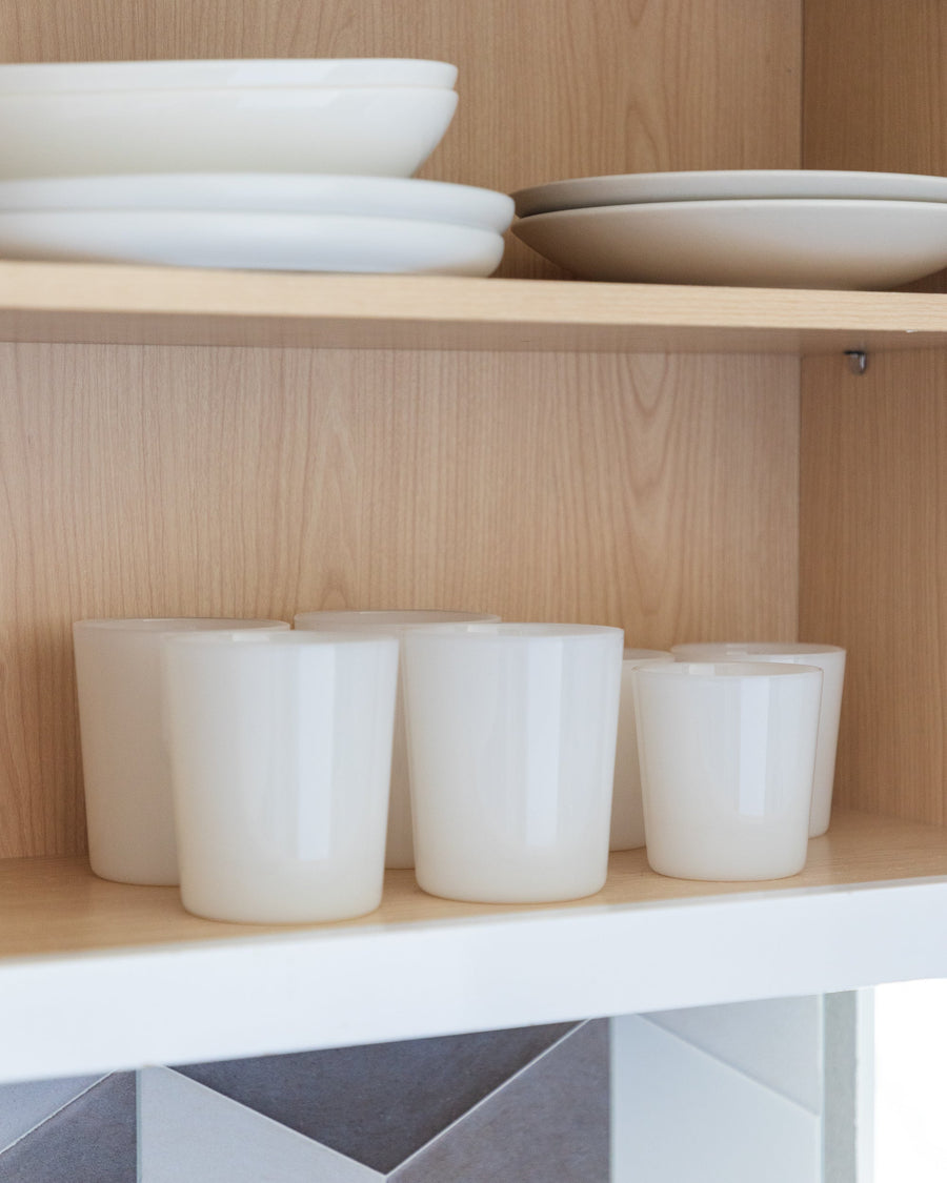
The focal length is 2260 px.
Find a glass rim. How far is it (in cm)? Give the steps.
Pixel: (277, 637)
Opposite edges: (166, 637), (396, 637)
Span in the image = 396 - 166 = 230 px
Actual span ≈ 8.6 cm
Depth = focal length * actual span / span in the image = 2260 * 8.6 / 230 = 84.5 cm
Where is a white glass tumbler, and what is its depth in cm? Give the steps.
Pixel: (281, 773)
Opposite edges: (278, 633), (281, 921)
Span in the image = sqrt((281 - 278)^2 + (921 - 633)^2) = 288 px
Actual span ≈ 10.4 cm
Depth = focal length * actual span / span in the image = 2260 * 10.4 / 288 = 81.6 cm
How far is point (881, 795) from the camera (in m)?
1.003
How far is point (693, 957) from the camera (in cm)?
84.3
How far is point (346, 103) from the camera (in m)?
0.811
